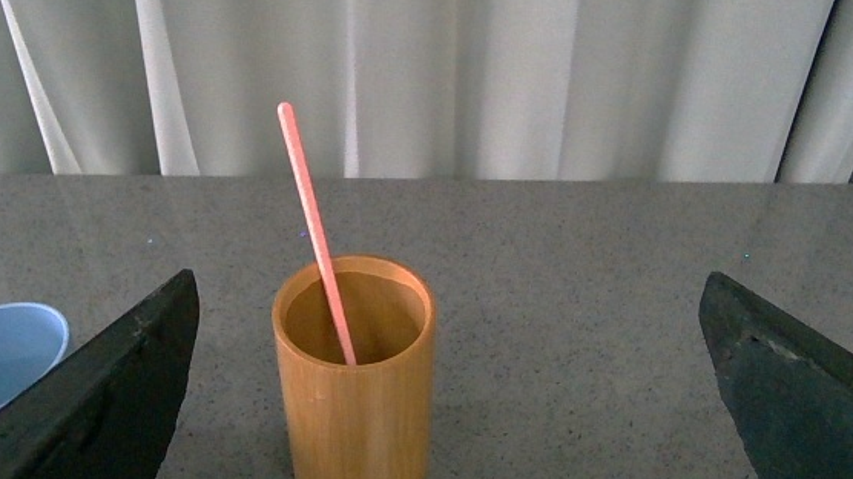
Q1. lateral/vertical alignment correction for the cup at [358, 418]
Measure in cm. No need to be exact.
A1. Left by 2 centimetres; down by 19 centimetres

Q2. what depth is the cup at [358, 418] at
Measure in cm. No need to be exact.
A2. ~29 centimetres

